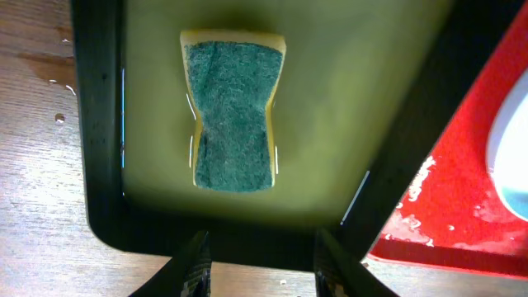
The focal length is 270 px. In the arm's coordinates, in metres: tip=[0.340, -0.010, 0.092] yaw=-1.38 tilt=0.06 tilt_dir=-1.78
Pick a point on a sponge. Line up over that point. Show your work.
Sponge: at (233, 58)
Where the gripper would land: (257, 150)
Offset right in the image ≈ -0.012 m
Offset up in the image ≈ 0.052 m
Image right, in the arm's axes = (cos(yaw), sin(yaw)) = (cos(-1.38), sin(-1.38)) = (0.190, -0.982)
Image up, in the arm's axes = (-sin(yaw), cos(yaw)) = (0.982, 0.190)
Move = offset right × image right + offset up × image up = -0.012 × (0.190, -0.982) + 0.052 × (0.982, 0.190) = (0.049, 0.022) m
New position = tip + move = (0.340, -0.010) + (0.049, 0.022) = (0.389, 0.012) m
Distance to move = √(0.049² + 0.022²) = 0.054 m
Lined up before the move (within 0.02 m)? 0.054 ≥ 0.02, so no
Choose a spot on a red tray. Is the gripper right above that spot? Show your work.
Red tray: at (451, 230)
Where the gripper would land: (257, 150)
Offset right in the image ≈ 0.177 m
Offset up in the image ≈ -0.101 m
Image right, in the arm's axes = (cos(yaw), sin(yaw)) = (cos(-1.38), sin(-1.38)) = (0.190, -0.982)
Image up, in the arm's axes = (-sin(yaw), cos(yaw)) = (0.982, 0.190)
Move = offset right × image right + offset up × image up = 0.177 × (0.190, -0.982) + (-0.101) × (0.982, 0.190) = (-0.066, -0.193) m
New position = tip + move = (0.340, -0.010) + (-0.066, -0.193) = (0.274, -0.203) m
Distance to move = √((-0.066)² + (-0.193)²) = 0.204 m
Lined up (within 0.02 m)? 0.204 ≥ 0.02, so no
